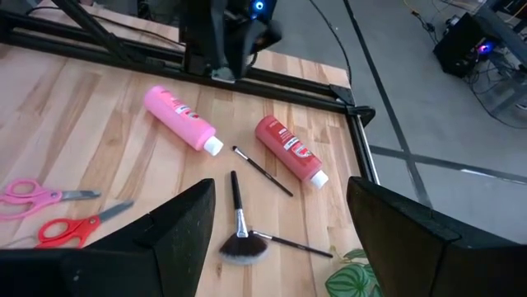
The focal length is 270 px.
Q: Suppose you stand behind the camera facing the same way. Which shoulder, right or left, is the plant farther from?
A: left
Q: Swiping the white cap at (212, 145) toward the gripper: right or left, from the camera's view?
A: right
Q: Looking at this photo, which side of the plant holds the white cap at (212, 145), right or left?
A: left
Q: Turn the image a quarter turn anticlockwise: which of the plant or the red bottle at (278, 139) is then nearer the left-hand edge?
A: the red bottle
